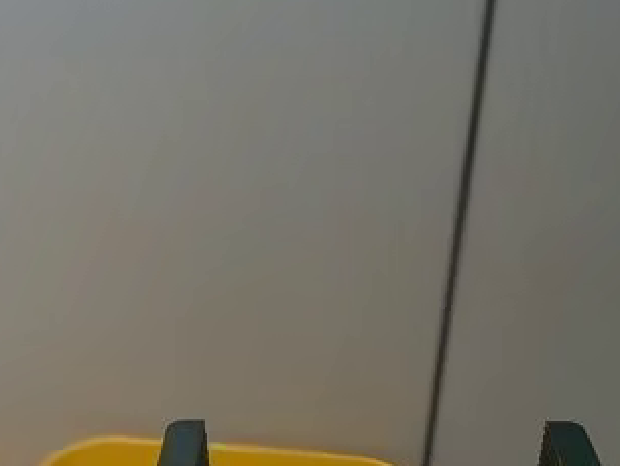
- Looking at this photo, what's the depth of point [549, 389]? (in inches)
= 16.7
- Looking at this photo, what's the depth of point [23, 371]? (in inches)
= 17.5
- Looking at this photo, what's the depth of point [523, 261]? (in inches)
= 15.9
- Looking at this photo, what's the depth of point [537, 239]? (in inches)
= 15.7
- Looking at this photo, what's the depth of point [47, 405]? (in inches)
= 17.7
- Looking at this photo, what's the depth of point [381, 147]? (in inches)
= 15.4
